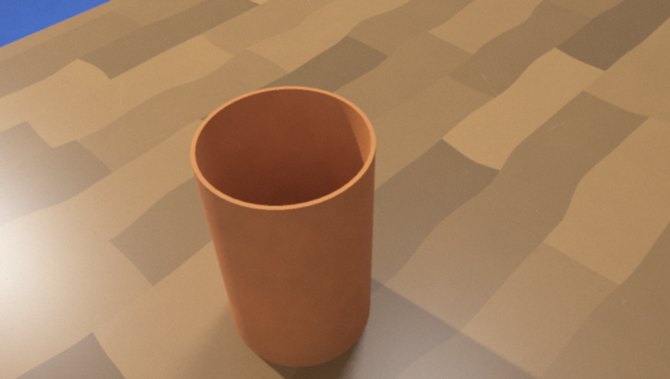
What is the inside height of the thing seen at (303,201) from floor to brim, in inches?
5.0
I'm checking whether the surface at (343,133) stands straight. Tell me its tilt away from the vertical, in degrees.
0
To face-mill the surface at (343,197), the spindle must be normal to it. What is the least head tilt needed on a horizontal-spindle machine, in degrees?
0
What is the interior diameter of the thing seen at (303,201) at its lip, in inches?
3.1
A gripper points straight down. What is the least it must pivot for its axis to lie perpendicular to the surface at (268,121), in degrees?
90
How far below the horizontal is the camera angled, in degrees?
46
